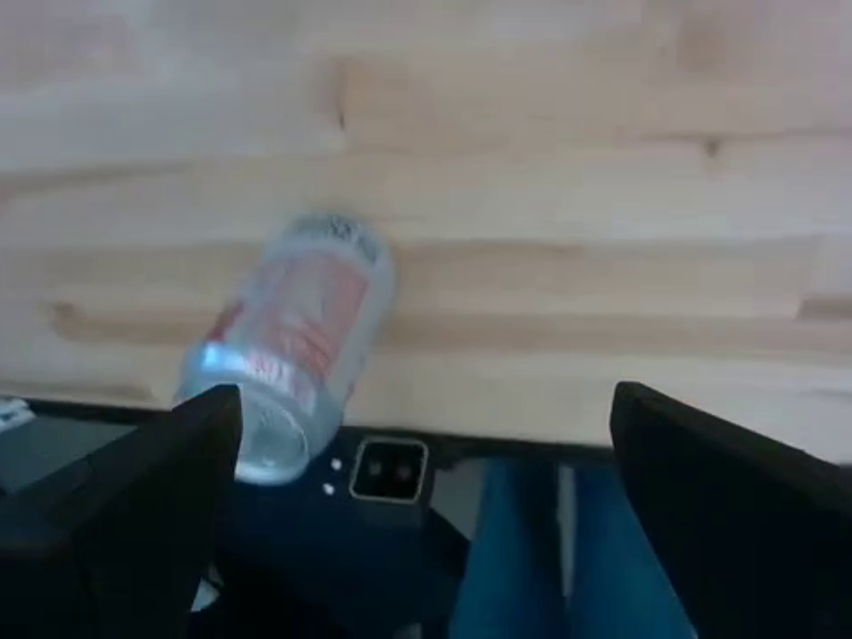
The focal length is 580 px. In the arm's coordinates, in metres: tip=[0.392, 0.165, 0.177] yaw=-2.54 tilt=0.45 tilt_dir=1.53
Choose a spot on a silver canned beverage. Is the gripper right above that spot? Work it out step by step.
Silver canned beverage: pixel (284, 347)
Going straight down, the gripper lands at: (528, 96)
Gap right in the image ≈ -0.065 m
Gap up in the image ≈ -0.058 m
Image right, in the arm's axes = (cos(yaw), sin(yaw)) = (cos(-2.54), sin(-2.54)) = (-0.824, -0.566)
Image up, in the arm's axes = (-sin(yaw), cos(yaw)) = (0.566, -0.824)
Move = gap right * image right + gap up * image up = -0.065 * (-0.824, -0.566) + (-0.058) * (0.566, -0.824) = (0.021, 0.085) m
Goal = tip + move = (0.392, 0.165) + (0.021, 0.085) = (0.413, 0.250) m
Length of the move = sqrt(0.021^2 + 0.085^2) = 0.088 m
Lined up (within 0.02 m)? 0.088 >= 0.02, so no
